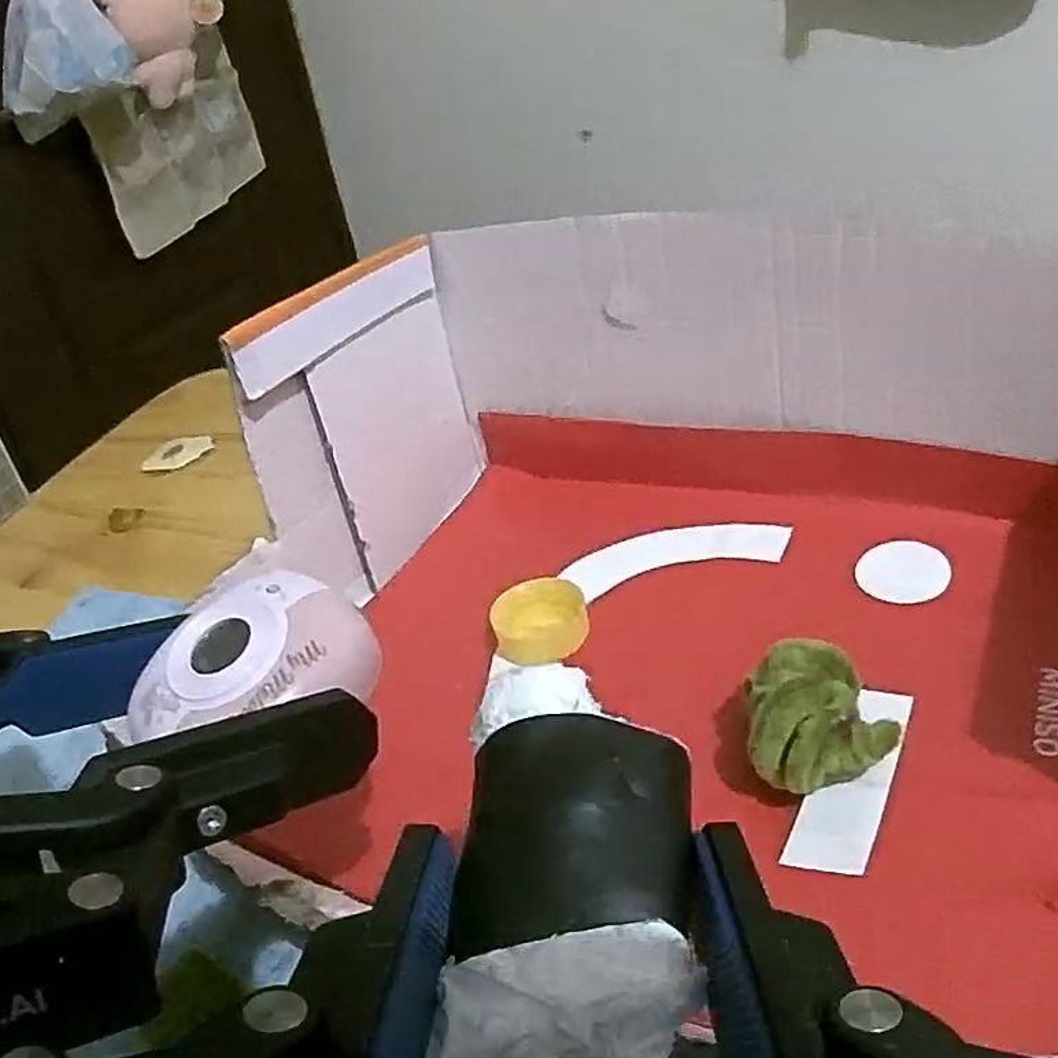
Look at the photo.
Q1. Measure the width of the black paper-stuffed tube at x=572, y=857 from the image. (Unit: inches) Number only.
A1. 1.2

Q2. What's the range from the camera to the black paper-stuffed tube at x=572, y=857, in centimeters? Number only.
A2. 10.6

